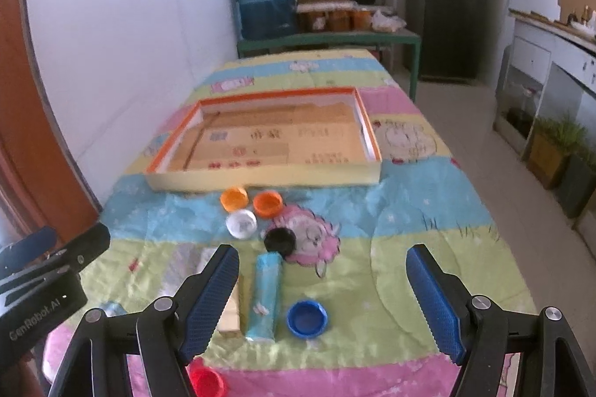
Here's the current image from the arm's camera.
Question: How far should the jaws open to grab the black cap @ column 279, row 240? A rough figure will do. Answer in a sentence.
Answer: It measures about 3 centimeters.

Question: Work out how far the cloth is from the camera's viewpoint. A rough figure will do. Tell me briefly.
Answer: Roughly 26 centimeters from the viewpoint.

Question: Which sits in front relative to the camera, the tray or the red cap @ column 207, row 384? Answer in a sentence.
Answer: That would be the red cap.

